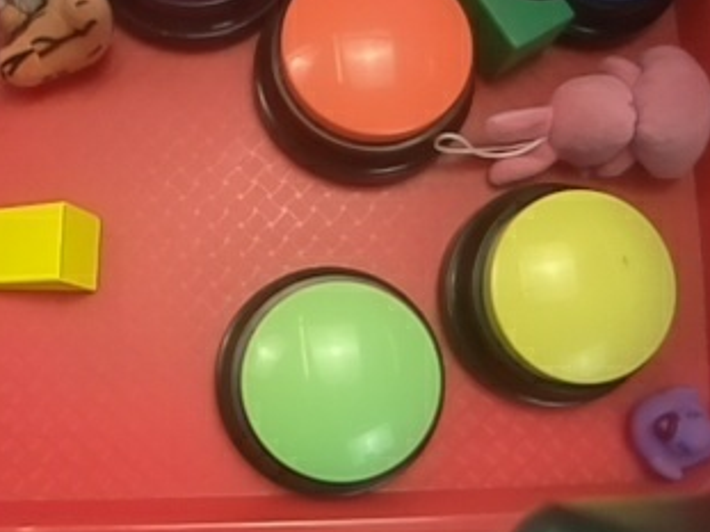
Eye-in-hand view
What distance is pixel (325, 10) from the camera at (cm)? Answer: About 29cm from the camera.
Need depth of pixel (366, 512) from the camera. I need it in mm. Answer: Roughly 281mm.
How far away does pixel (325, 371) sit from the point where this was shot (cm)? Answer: 26cm, roughly.
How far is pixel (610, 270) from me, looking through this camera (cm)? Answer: 29cm or so.
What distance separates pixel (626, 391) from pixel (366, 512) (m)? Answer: roughly 0.12m
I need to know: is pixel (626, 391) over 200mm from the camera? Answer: Yes
